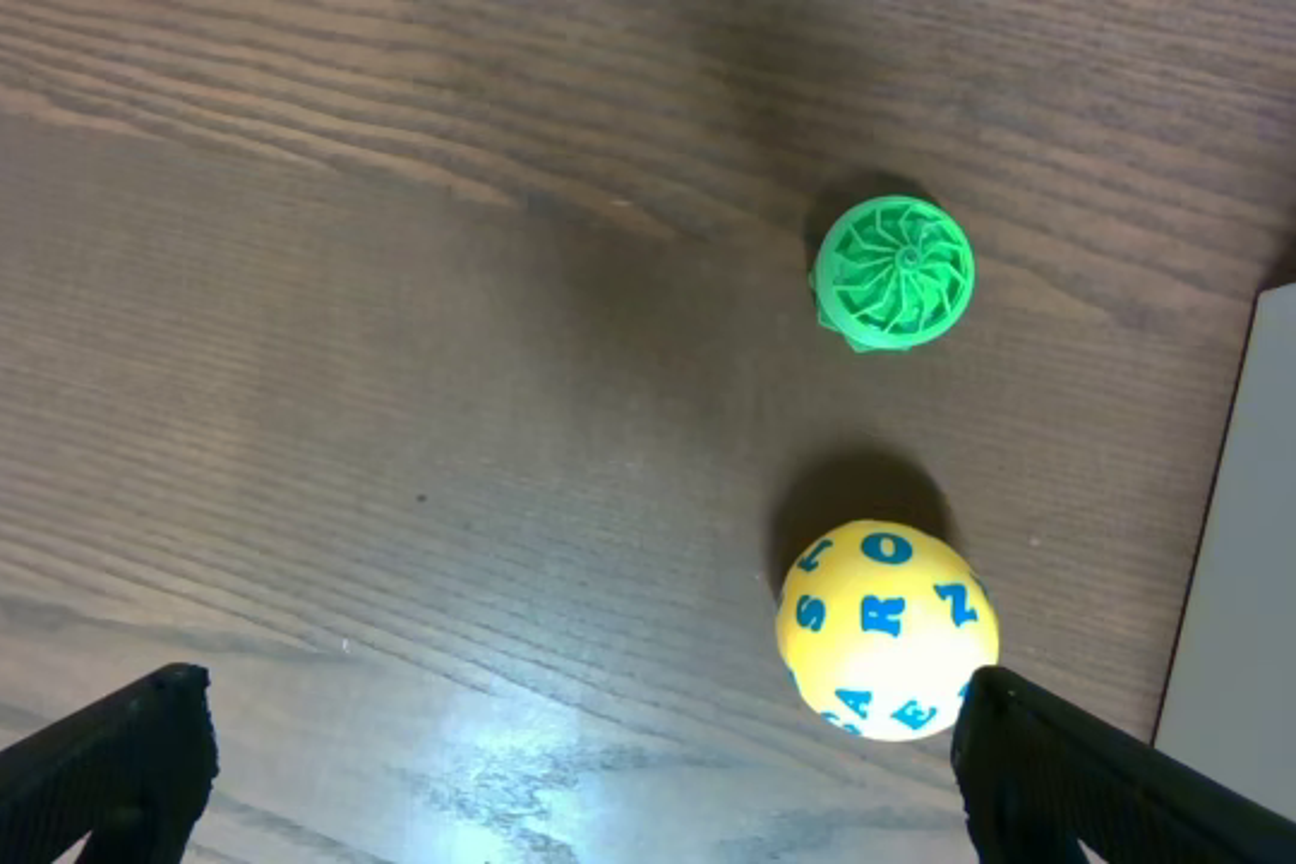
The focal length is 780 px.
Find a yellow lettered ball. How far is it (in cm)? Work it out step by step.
Pixel: (889, 622)
Endpoints: (824, 718), (941, 542)
Size in pixels = √((941 − 824)² + (718 − 542)²) = 211 px
True size ≈ 6.3 cm
Depth = focal length × true size / size in pixels = 780 × 6.3 / 211 = 23.3 cm
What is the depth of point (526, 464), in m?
0.292
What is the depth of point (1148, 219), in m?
0.280
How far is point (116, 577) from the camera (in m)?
0.302
